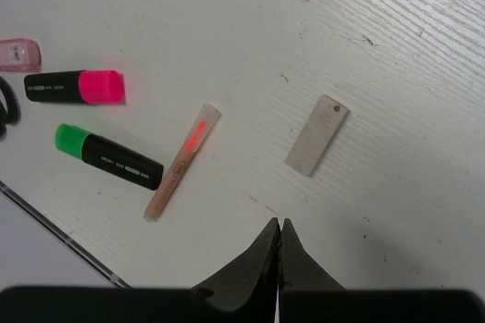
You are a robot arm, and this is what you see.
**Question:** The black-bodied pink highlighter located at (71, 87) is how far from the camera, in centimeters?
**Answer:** 30.1 centimeters

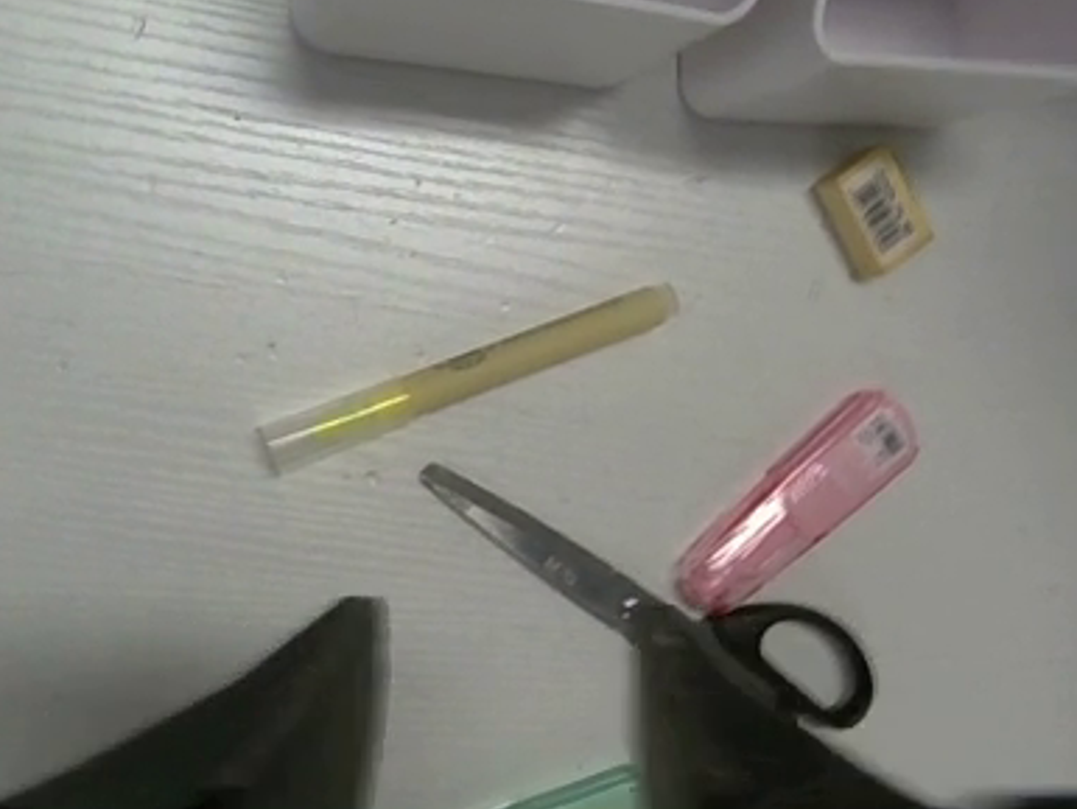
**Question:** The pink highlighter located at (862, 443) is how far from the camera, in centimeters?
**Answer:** 32.7 centimeters

